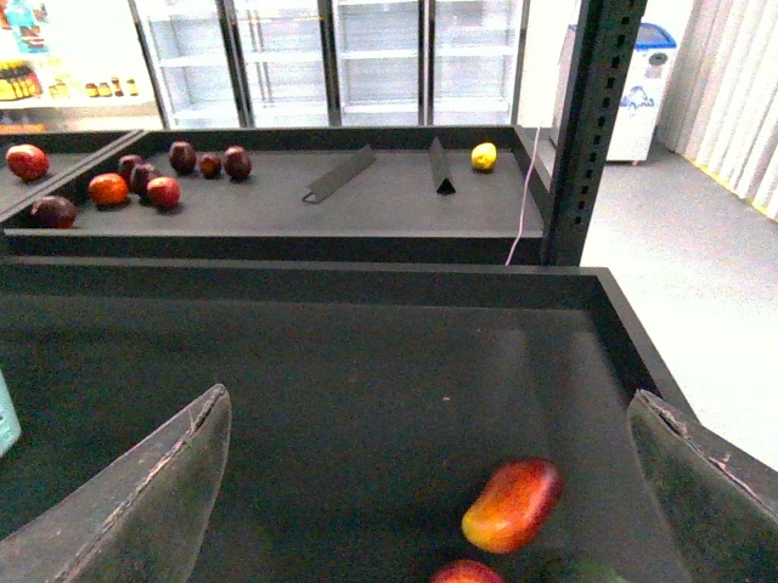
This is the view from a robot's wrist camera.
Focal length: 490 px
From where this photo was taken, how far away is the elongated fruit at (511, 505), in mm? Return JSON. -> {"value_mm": 457}
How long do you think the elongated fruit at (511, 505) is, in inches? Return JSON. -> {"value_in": 4.3}
